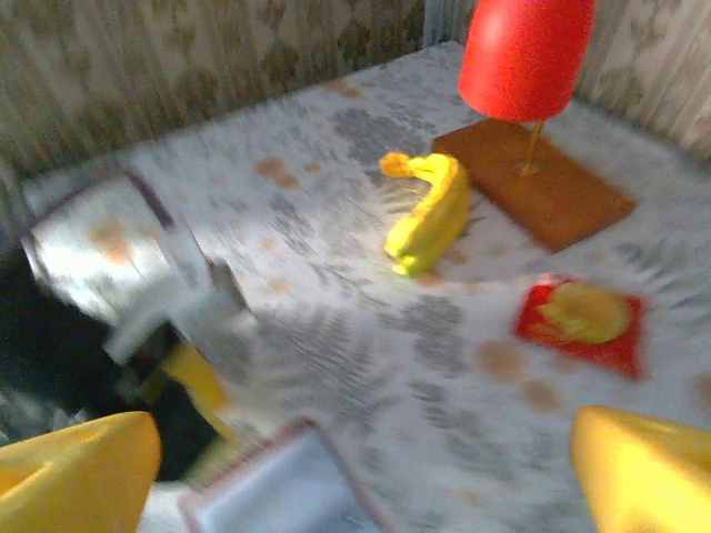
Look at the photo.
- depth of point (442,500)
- It's 297 millimeters away.
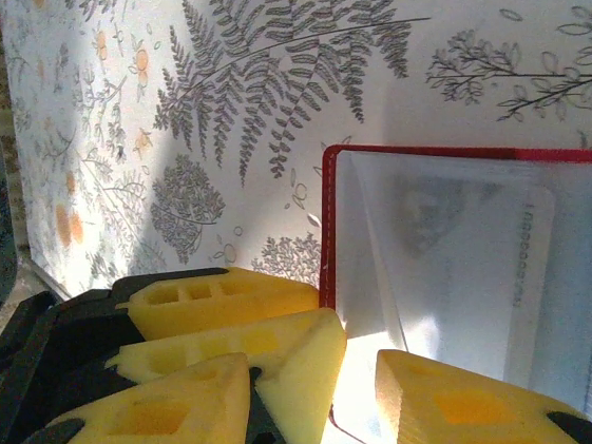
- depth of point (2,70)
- It's 502 millimeters away.
